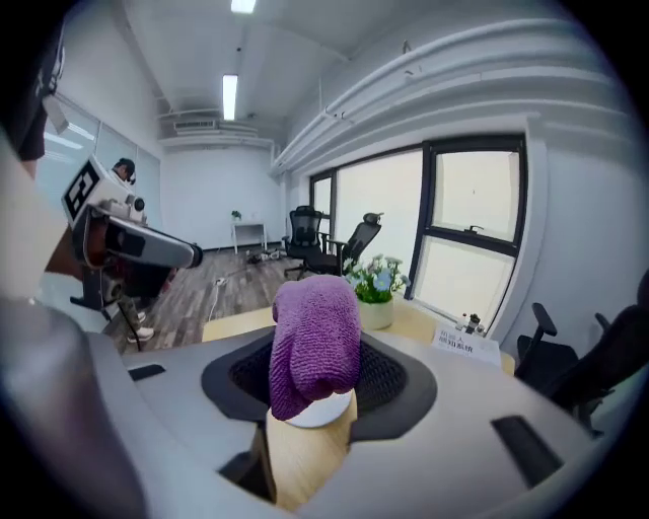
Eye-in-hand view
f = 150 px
Relative to the camera, point (208, 135) sits at a depth of 2.4 m.
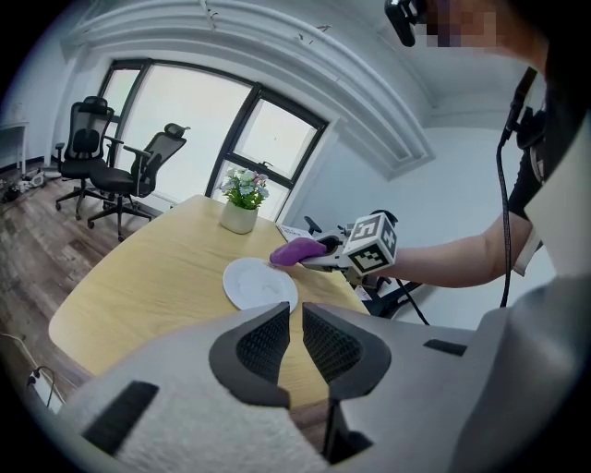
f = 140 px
Relative to the camera, point (283, 341) sits at a depth of 0.1 m.
